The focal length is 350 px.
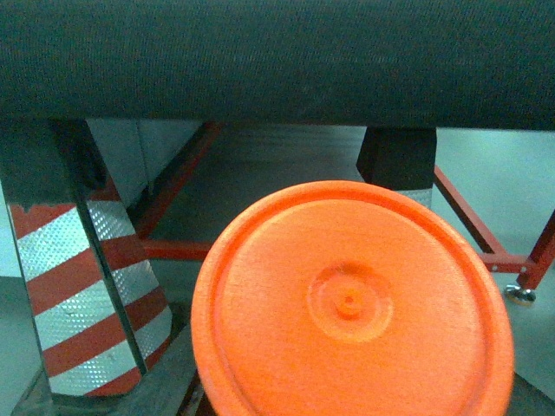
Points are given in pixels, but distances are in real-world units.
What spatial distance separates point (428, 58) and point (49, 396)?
33.64 inches

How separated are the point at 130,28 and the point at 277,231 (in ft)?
0.517

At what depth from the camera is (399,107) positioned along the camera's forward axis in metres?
0.196

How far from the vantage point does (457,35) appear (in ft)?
0.545

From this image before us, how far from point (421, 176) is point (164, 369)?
0.528 metres

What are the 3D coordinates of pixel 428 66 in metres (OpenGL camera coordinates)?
(0.073, 0.075, -0.175)

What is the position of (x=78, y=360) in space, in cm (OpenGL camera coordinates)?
(-36.6, -26.0, -61.8)

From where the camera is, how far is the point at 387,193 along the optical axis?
2.72 inches

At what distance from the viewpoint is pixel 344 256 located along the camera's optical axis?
6.3 centimetres

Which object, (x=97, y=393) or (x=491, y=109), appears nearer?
(x=491, y=109)

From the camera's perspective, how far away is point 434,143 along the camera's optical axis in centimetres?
50.9

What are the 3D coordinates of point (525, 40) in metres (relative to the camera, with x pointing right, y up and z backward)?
(0.114, 0.083, -0.165)

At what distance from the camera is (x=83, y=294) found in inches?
22.17

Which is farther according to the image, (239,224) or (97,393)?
(97,393)

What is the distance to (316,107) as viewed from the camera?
0.196 metres

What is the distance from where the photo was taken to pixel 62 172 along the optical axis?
48.1 centimetres

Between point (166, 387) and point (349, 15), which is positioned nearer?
point (166, 387)

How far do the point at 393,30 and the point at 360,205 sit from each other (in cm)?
13.6

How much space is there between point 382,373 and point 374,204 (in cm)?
3.0

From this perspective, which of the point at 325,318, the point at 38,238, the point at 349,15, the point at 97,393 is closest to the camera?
the point at 325,318

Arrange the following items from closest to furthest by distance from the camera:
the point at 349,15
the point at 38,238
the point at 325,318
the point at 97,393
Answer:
the point at 325,318, the point at 349,15, the point at 38,238, the point at 97,393

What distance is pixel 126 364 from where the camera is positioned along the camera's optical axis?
631 millimetres
